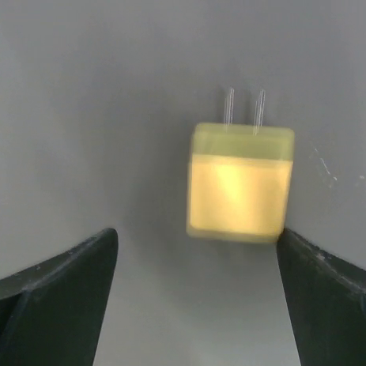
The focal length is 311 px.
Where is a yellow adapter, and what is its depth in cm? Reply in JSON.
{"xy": [240, 186], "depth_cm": 12.8}
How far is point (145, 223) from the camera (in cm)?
15.9
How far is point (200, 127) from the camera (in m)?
0.128
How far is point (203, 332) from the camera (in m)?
0.161
